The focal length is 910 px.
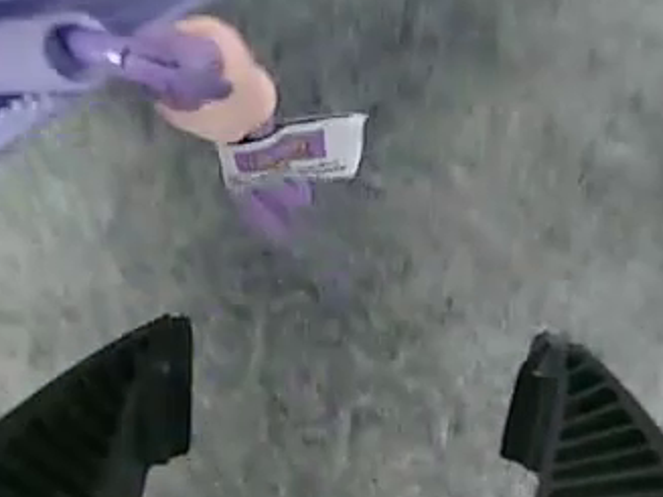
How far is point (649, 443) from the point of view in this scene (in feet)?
0.347

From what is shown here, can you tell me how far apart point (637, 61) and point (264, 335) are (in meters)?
0.135

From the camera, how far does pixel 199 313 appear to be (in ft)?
0.904

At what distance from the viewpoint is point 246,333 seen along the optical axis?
0.901 ft

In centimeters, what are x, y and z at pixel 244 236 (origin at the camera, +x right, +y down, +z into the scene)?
(-2.6, -0.4, 27.5)

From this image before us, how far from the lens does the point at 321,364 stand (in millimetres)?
273

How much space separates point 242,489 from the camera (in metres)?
0.275

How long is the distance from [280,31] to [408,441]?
0.128 metres

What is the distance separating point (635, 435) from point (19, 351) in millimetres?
215

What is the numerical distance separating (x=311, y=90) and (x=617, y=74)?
89 millimetres

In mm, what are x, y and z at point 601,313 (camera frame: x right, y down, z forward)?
(77, 18, 268)

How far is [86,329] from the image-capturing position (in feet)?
0.912

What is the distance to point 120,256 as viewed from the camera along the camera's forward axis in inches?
10.92

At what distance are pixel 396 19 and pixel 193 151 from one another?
0.239ft

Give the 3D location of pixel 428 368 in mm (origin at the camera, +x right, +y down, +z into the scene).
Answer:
(28, 35, 271)

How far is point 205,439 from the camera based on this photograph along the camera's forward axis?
0.275 meters

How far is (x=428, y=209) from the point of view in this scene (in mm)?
272

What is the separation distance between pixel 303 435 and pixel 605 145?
4.79 inches
